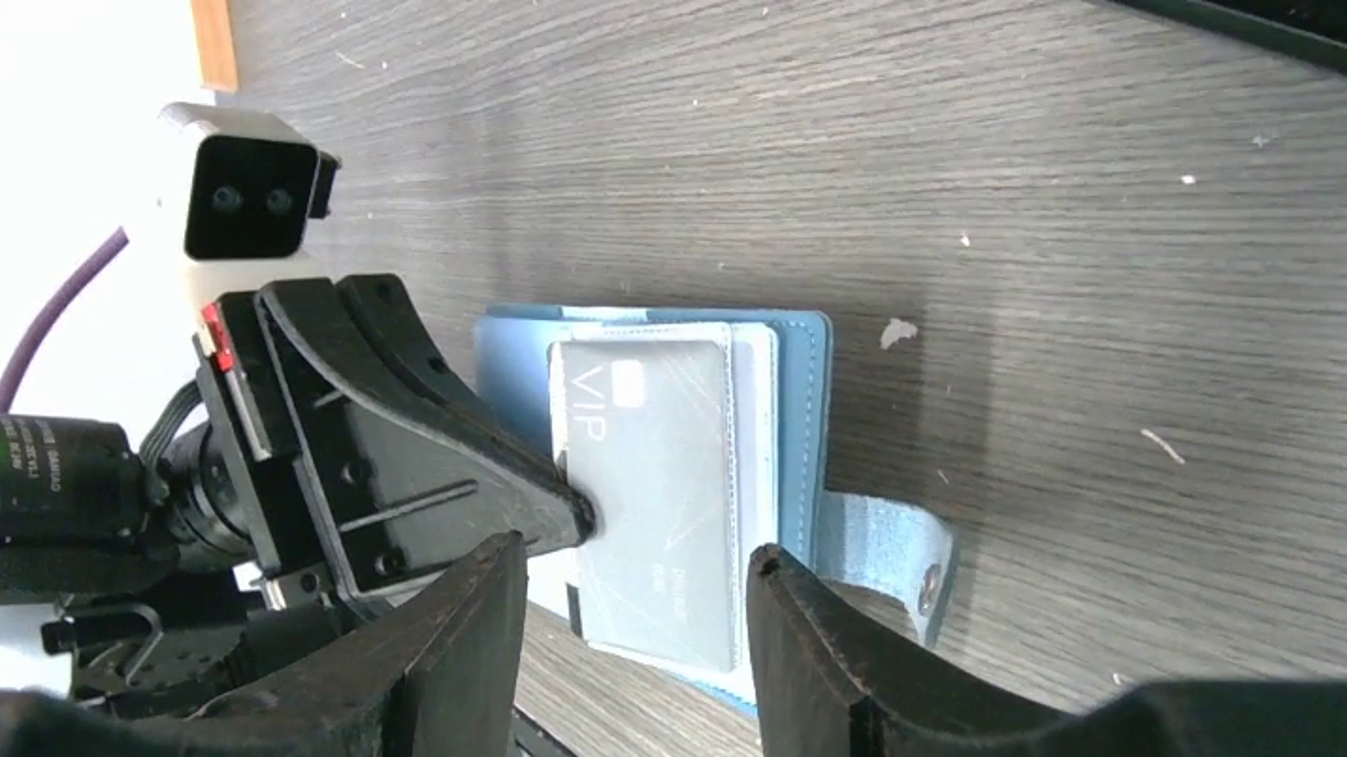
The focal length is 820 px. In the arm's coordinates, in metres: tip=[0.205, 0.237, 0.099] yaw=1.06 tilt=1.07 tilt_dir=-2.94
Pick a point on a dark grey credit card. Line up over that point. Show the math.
Dark grey credit card: pixel (639, 394)
Going straight down, the gripper lands at: (892, 503)
Offset right in the picture ≈ -0.044 m
Offset up in the picture ≈ 0.027 m
Picture right, in the arm's axes = (cos(yaw), sin(yaw)) = (cos(1.06), sin(1.06)) = (0.489, 0.872)
Picture up, in the arm's axes = (-sin(yaw), cos(yaw)) = (-0.872, 0.489)
Move = offset right × picture right + offset up × picture up = -0.044 × (0.489, 0.872) + 0.027 × (-0.872, 0.489) = (-0.045, -0.025) m
Target = tip + move = (0.205, 0.237) + (-0.045, -0.025) = (0.160, 0.212) m
Distance to move = √((-0.045)² + (-0.025)²) = 0.051 m
Lined up before moving (within 0.02 m)? 0.051 ≥ 0.02, so no
